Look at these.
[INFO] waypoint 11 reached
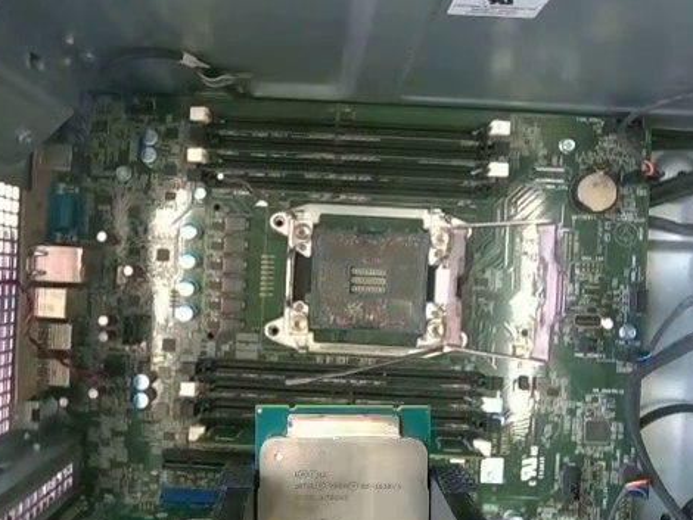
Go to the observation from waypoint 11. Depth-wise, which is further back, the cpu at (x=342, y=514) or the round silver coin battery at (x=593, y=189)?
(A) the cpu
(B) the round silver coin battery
(B) the round silver coin battery
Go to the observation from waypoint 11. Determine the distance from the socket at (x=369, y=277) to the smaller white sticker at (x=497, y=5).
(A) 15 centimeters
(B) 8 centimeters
(A) 15 centimeters
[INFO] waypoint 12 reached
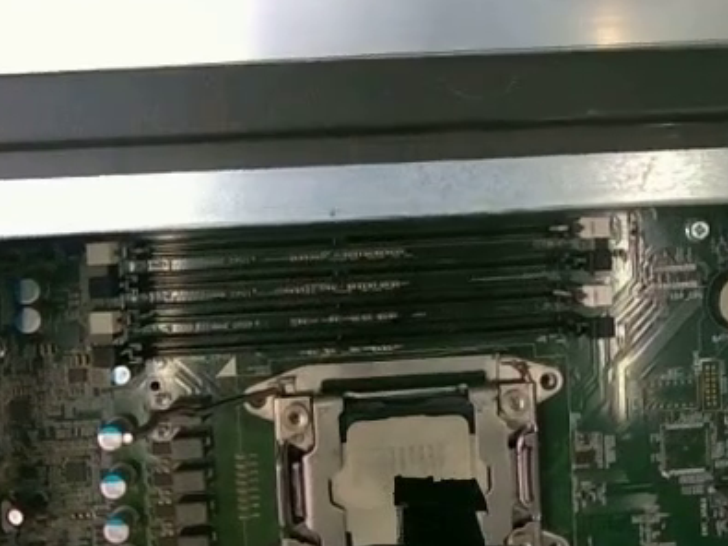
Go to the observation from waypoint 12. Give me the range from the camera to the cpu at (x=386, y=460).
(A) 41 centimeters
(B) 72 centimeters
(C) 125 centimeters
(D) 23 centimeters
(D) 23 centimeters
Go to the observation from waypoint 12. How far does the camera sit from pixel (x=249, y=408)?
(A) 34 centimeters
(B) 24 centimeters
(B) 24 centimeters
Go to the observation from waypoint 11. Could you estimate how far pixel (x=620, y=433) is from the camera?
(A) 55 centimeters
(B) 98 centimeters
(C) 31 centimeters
(C) 31 centimeters
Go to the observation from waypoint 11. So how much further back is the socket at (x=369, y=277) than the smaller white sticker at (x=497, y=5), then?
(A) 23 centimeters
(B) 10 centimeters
(B) 10 centimeters
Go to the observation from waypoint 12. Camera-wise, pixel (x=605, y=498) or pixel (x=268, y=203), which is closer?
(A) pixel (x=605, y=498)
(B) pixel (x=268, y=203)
(B) pixel (x=268, y=203)
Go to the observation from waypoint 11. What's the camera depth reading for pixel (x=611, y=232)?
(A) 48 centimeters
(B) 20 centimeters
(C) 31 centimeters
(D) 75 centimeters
(C) 31 centimeters
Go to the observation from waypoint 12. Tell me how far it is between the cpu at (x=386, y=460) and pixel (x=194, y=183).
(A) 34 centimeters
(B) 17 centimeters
(B) 17 centimeters
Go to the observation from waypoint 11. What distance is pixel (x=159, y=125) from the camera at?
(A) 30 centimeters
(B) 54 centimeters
(A) 30 centimeters
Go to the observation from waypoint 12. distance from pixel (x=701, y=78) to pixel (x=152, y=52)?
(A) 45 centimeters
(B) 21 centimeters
(B) 21 centimeters
